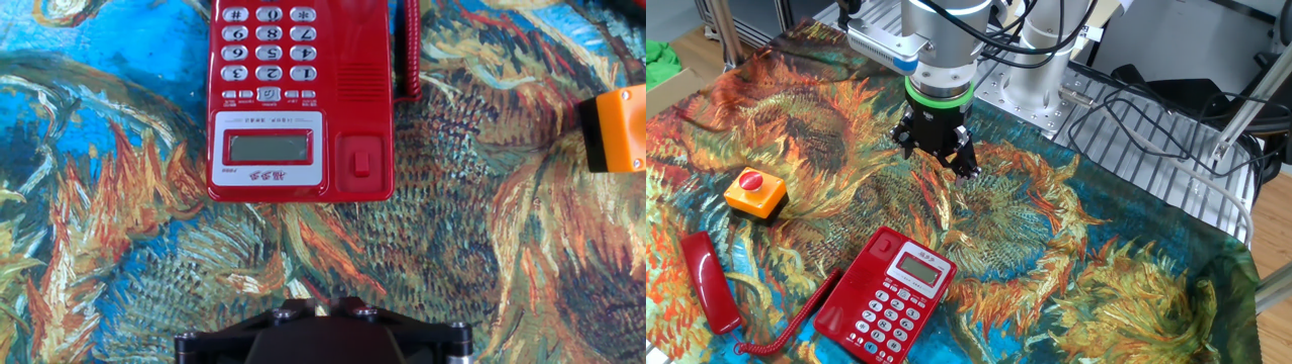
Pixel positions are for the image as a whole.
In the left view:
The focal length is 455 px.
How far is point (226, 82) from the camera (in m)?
0.399
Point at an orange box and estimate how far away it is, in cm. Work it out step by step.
Location: (614, 128)
Edges: (612, 91), (612, 172)
Apparent size = 172 − 91 = 81 px
Actual size ≈ 7.2 cm
Distance from the camera = focal length × actual size / apparent size = 455 × 7.2 / 81 = 40.4 cm
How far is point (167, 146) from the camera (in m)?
0.443
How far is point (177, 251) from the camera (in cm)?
44.5
